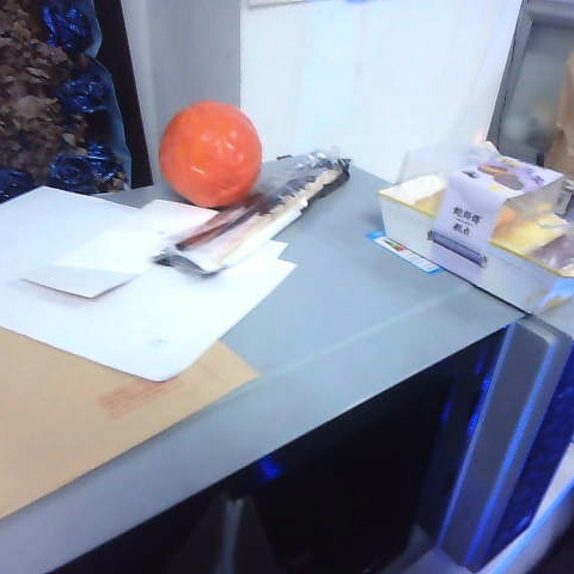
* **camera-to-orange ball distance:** 370 mm
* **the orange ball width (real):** 72 mm
